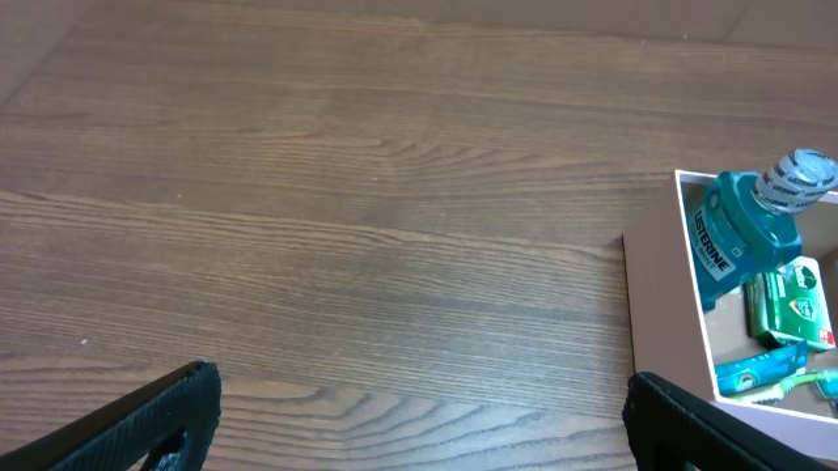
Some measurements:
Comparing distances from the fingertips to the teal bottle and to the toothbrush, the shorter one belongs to the teal bottle.
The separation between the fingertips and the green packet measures 42.2 cm.
